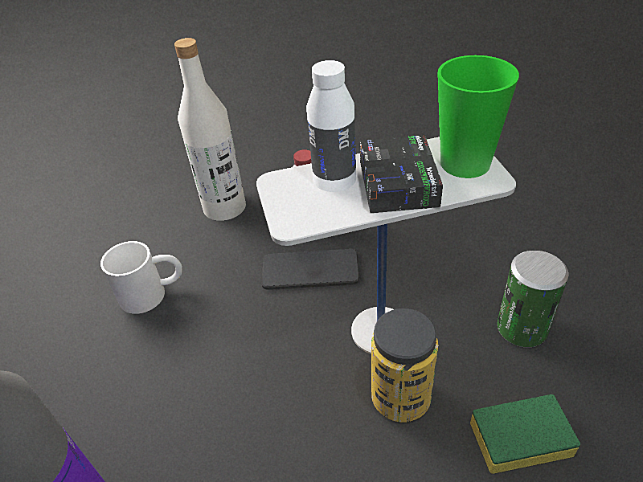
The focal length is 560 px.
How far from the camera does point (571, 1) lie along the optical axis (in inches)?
60.73

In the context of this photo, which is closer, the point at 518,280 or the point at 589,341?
the point at 518,280

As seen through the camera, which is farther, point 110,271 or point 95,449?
point 110,271

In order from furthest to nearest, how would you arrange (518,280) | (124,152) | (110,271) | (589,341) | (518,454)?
(124,152) → (110,271) → (589,341) → (518,280) → (518,454)

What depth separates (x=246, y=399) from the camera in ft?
2.32

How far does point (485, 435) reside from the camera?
62.1cm

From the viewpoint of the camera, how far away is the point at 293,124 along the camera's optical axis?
1174mm

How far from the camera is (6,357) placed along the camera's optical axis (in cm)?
77.9

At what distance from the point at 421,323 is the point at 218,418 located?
0.927ft

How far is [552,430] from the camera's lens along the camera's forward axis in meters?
0.62

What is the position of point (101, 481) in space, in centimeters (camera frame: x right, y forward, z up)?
(-22.9, 57.9, -25.0)

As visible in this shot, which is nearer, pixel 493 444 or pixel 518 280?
pixel 493 444

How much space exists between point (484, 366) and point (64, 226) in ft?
2.41

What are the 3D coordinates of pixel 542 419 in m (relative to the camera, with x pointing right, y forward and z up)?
(0.250, 0.630, -0.202)

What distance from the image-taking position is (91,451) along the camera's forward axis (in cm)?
67.0

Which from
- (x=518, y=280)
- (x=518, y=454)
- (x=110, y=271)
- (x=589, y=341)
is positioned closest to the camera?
(x=518, y=454)

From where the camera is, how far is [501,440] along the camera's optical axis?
0.61 m

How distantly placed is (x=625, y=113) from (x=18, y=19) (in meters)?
1.71

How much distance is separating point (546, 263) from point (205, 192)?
539 millimetres

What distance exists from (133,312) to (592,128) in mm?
912

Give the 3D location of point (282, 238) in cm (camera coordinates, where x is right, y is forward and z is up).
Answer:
(-3.7, 53.4, 0.3)

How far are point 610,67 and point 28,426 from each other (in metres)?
1.32

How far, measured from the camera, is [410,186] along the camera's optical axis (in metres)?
0.53
